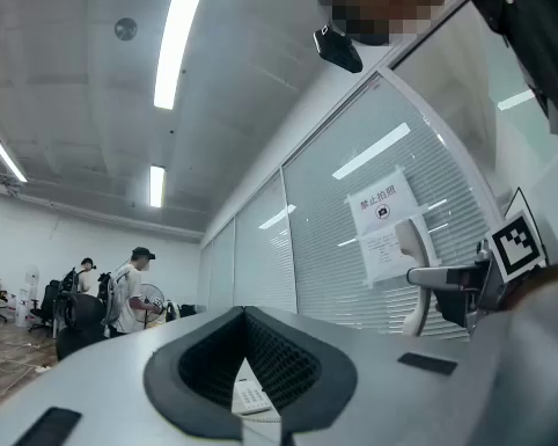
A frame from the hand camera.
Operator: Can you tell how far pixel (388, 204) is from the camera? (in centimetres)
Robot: 76 cm
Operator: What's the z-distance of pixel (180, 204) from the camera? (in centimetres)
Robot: 395 cm
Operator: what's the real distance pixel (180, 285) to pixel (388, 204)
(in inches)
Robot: 166 in
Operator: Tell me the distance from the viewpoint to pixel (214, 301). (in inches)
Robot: 97 in
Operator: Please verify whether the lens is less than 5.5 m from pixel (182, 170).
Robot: yes
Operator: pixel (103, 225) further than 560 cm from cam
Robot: no
